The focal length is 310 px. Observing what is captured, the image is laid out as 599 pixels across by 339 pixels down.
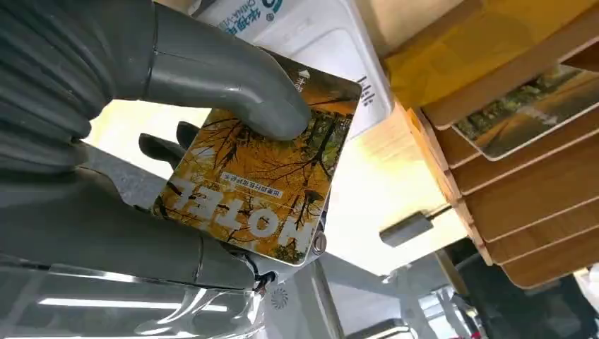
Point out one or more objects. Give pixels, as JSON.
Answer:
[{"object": "card", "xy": [258, 180]}, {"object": "sensor", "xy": [332, 42]}]

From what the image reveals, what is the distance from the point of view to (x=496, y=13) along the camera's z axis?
17.8cm

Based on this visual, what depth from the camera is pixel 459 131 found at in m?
0.166
